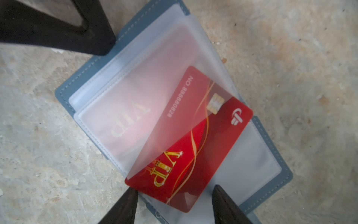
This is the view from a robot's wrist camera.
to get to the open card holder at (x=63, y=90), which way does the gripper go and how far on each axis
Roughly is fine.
left by 8 cm, then up by 7 cm, then forward by 3 cm

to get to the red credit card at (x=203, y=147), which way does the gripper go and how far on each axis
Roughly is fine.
right by 2 cm, then up by 3 cm, then forward by 1 cm

